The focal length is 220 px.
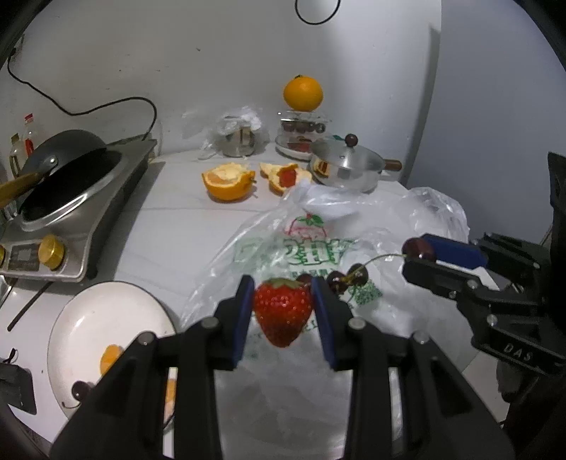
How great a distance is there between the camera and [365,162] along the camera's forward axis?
400 mm

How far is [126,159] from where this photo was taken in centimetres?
31.5

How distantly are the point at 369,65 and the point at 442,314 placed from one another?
2.392ft

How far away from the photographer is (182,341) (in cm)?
6.4

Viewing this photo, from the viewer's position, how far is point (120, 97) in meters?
0.39

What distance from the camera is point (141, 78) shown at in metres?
0.38

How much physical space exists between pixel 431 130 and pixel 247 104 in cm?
54.0

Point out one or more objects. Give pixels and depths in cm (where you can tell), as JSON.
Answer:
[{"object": "whole orange", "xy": [303, 94], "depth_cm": 42.3}, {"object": "printed plastic bag", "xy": [300, 254], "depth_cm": 29.3}, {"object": "lidded steel pot", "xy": [345, 170], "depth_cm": 39.0}, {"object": "orange segment", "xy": [110, 359]}, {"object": "white plate", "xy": [81, 318]}, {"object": "strawberry", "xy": [283, 311], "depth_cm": 10.3}]

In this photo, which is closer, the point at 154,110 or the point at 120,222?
the point at 120,222

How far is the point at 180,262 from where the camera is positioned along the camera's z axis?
267 mm

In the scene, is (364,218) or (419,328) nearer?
(419,328)

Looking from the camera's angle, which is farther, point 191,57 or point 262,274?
point 191,57

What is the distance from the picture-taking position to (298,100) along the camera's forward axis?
436mm

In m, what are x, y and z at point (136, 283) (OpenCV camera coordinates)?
(-0.189, 0.072, 0.230)

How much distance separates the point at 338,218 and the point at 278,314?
185 millimetres

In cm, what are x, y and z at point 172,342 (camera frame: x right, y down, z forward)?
(-4.2, 4.4, 6.8)

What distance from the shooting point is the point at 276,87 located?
52.1 centimetres

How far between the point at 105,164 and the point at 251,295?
40.6 centimetres
